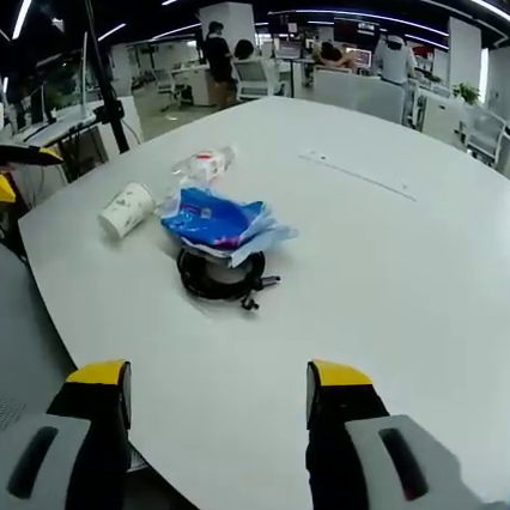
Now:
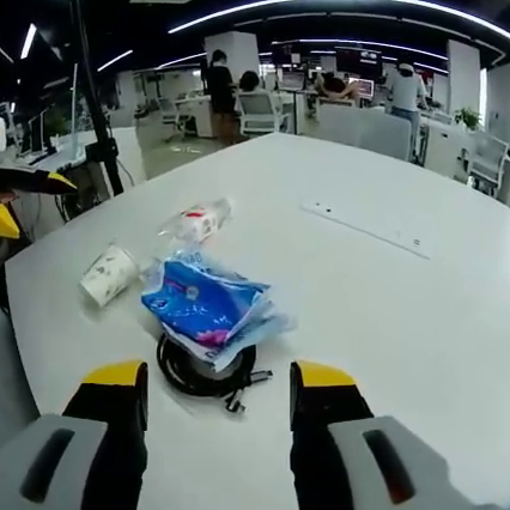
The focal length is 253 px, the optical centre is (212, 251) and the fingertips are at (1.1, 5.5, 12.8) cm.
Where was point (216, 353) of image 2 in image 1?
[231, 252]
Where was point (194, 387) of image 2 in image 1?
[209, 293]
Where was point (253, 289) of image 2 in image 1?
[259, 202]
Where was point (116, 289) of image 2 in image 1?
[135, 220]
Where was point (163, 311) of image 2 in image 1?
[182, 229]
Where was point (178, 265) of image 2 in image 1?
[194, 190]
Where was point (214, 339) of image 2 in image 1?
[229, 242]
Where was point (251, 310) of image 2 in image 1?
[259, 219]
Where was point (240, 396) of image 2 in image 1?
[253, 296]
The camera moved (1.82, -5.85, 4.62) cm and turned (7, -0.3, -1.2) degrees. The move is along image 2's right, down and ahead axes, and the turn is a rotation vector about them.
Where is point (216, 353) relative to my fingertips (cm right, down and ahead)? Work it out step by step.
In image 1: (231, 252)
Lens distortion: too large to triangulate
Depth by eye: about 21.5 cm
Right of the camera: about 0.3 cm
Down from the camera: about 9.3 cm
Offset = (right, down, depth) - fingertips = (0.3, 9.3, 21.5) - (1.1, 5.5, 12.8) = (-0.8, 3.8, 8.7) cm
Between the fingers? no
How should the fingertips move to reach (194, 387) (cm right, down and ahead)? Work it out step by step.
In image 1: (209, 293)
Lens distortion: too large to triangulate
Depth by eye: about 23.1 cm
Right of the camera: about -1.8 cm
Down from the camera: about 13.9 cm
Offset = (right, down, depth) - fingertips = (-1.8, 13.9, 23.1) - (1.1, 5.5, 12.8) = (-2.9, 8.4, 10.3) cm
Between the fingers? no
